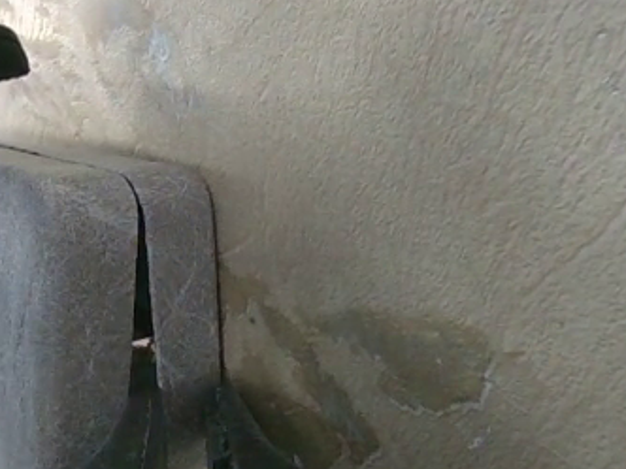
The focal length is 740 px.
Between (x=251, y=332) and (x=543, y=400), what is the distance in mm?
62

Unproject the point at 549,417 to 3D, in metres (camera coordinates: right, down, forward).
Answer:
(0.027, 0.022, 0.089)

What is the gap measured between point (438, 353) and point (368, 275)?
0.052ft

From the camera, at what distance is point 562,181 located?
0.275 ft

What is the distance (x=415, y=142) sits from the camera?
0.326 feet

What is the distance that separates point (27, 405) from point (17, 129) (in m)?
0.129

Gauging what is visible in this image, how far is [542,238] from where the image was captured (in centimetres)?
8.6

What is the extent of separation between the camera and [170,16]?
14.3cm

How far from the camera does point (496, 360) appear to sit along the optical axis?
0.094 metres

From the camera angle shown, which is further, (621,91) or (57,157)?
(57,157)

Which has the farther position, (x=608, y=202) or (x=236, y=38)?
(x=236, y=38)

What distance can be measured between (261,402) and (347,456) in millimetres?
24

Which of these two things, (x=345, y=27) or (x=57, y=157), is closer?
(x=345, y=27)

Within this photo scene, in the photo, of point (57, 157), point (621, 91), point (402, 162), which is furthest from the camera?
point (57, 157)

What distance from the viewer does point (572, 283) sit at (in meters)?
0.084

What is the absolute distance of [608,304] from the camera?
0.081 m

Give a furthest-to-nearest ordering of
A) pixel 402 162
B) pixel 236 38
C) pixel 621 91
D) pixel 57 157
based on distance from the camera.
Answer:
pixel 57 157 > pixel 236 38 > pixel 402 162 > pixel 621 91

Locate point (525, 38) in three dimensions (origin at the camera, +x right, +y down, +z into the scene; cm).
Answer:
(2.2, -2.1, 8.5)

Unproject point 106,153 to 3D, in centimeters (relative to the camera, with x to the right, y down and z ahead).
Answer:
(-4.9, -1.9, 17.5)

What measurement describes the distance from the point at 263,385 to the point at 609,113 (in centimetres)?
8.0

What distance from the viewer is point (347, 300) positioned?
114mm

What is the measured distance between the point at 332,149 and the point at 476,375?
38mm

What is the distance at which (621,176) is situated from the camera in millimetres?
79
